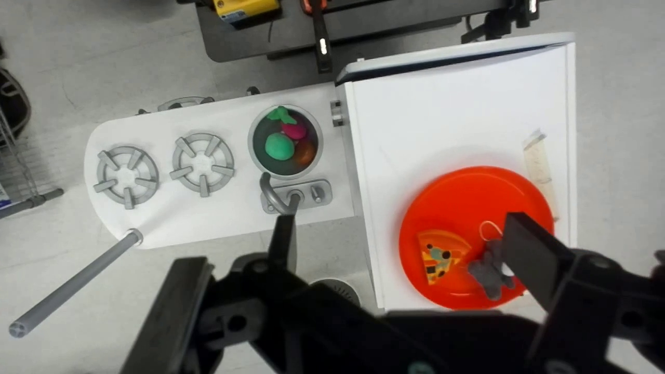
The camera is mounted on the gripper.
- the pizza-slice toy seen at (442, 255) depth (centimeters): 46.0
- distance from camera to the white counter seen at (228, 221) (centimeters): 88.6
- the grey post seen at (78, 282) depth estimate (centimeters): 67.4
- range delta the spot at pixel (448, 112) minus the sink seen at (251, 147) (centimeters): -40.1
